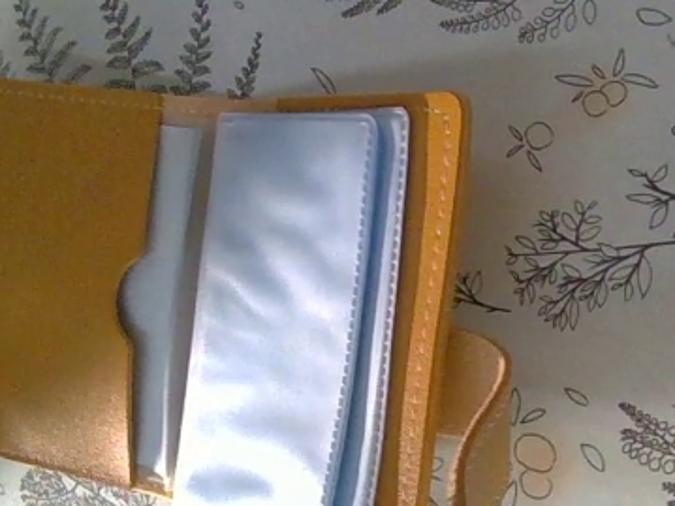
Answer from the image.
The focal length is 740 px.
Measured from the camera, point <397, 318> is 13.0cm away.
Measured from the camera, point <211, 411> is 16.3cm away.
Measured from the camera, point <548, 458> is 14.2cm away.
Measured from the camera, point <17, 283> is 20.3cm away.
